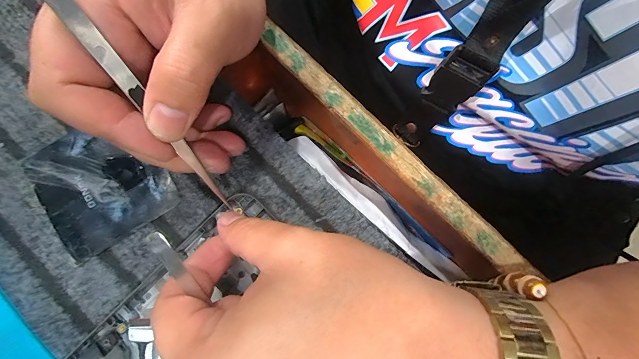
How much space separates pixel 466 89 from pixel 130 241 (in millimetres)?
249

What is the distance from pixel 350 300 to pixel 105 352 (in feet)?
0.512

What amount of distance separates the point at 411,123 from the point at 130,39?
0.216 m

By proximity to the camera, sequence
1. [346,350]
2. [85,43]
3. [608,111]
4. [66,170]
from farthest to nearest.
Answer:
[66,170], [608,111], [85,43], [346,350]

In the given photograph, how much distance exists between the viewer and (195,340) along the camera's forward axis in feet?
0.379

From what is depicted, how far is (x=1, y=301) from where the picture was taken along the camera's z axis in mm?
191

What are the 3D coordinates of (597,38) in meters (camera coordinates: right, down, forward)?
(0.151, -0.076, 0.172)

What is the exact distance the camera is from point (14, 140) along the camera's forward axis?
206 millimetres

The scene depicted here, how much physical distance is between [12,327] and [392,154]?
25.1 centimetres

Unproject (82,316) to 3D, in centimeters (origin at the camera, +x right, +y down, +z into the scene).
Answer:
(-14.1, 8.2, 19.1)

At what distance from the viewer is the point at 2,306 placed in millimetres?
191

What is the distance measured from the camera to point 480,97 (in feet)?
0.769

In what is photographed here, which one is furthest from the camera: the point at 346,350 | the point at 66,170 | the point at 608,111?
the point at 66,170

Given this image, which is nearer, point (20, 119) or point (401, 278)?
point (401, 278)

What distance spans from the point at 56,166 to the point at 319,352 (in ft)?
0.664

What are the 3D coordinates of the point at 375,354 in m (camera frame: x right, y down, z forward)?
(0.018, 0.056, 0.101)

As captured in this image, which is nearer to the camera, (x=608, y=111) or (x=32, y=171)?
(x=608, y=111)

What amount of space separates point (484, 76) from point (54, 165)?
28.6 centimetres

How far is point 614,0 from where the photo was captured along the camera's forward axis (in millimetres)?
163

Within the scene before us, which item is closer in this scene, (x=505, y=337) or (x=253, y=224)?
(x=505, y=337)

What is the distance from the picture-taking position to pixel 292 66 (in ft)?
0.707

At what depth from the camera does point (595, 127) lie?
188 mm

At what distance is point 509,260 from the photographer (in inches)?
7.70
